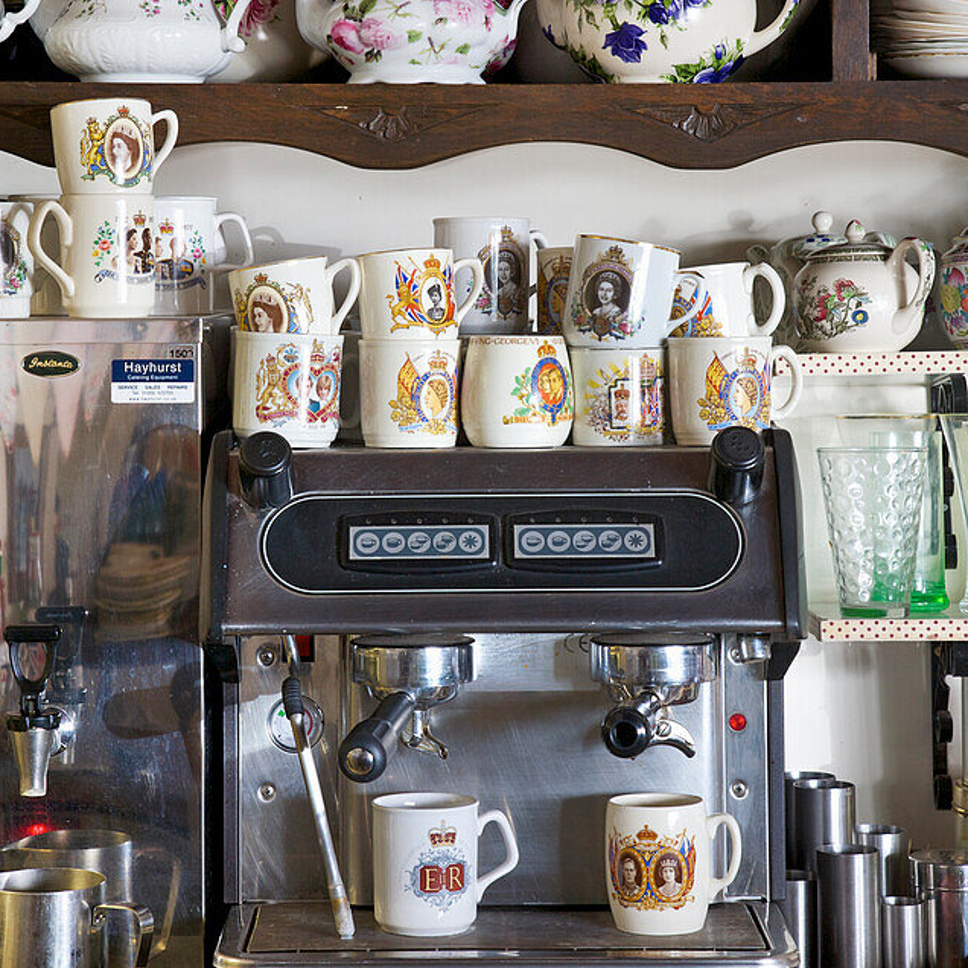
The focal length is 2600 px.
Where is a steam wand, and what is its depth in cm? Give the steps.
Position in the image: (314, 789)
Opposite edges: (283, 635), (347, 936)
Size in pixels = sqrt((347 - 283)**2 + (936 - 635)**2) = 308 px
Real size ~ 23.3 cm
Depth = focal length * real size / size in pixels = 2600 * 23.3 / 308 = 196.7 cm
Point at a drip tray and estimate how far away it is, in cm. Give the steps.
Position in the image: (503, 962)
Opposite edges: (216, 962), (795, 962)
Size in pixels = 795 - 216 = 579 px
Real size ~ 42.4 cm
Depth = focal length * real size / size in pixels = 2600 * 42.4 / 579 = 190.4 cm
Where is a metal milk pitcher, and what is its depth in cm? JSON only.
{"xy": [46, 962], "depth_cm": 193.0}
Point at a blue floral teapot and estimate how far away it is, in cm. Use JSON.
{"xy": [665, 3], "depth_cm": 213.2}
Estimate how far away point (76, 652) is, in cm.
204.4
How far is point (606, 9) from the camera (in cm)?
215.0
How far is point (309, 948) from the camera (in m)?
1.941
